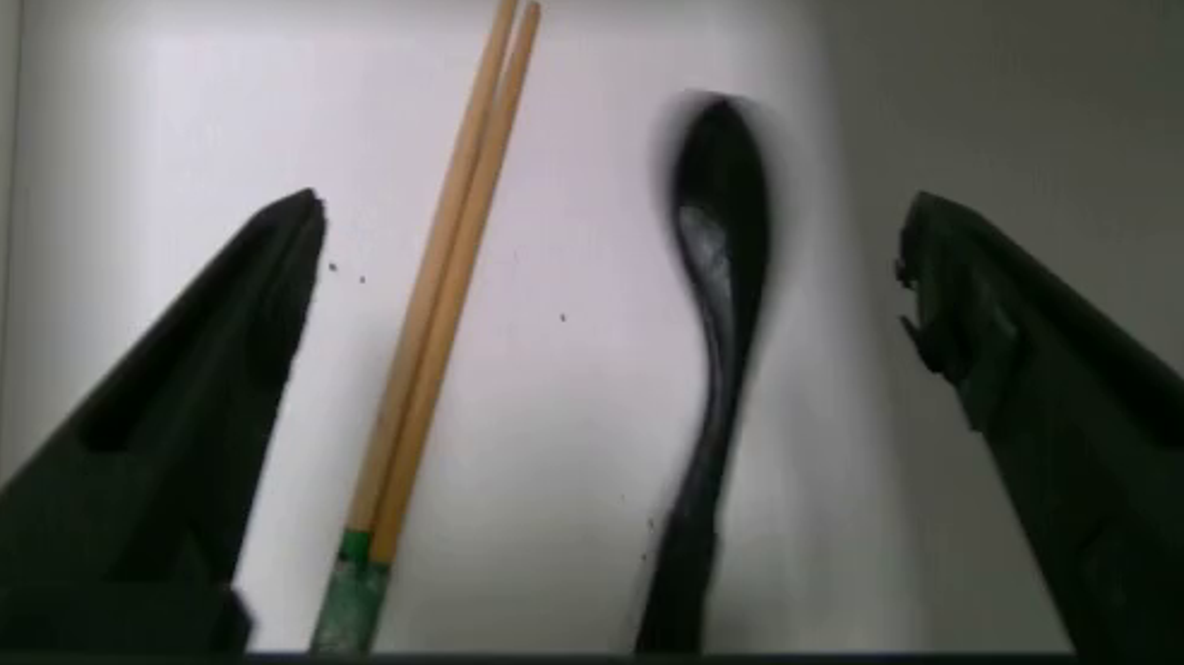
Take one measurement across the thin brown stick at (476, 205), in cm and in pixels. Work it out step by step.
Actual span ≈ 16.1 cm
Opposite edges: (378, 559), (532, 4)
Apparent span = sqrt((532 - 378)^2 + (559 - 4)^2) = 576 px
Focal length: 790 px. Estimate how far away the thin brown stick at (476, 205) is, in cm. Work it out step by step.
Depth = focal length * actual span / apparent span = 790 * 16.1 / 576 = 22.1 cm
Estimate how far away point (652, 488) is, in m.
0.217
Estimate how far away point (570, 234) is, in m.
0.227
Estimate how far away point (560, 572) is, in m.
0.208
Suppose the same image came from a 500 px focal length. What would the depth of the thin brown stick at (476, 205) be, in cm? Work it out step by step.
Depth = focal length * actual span / apparent span = 500 * 16.1 / 576 = 14.0 cm
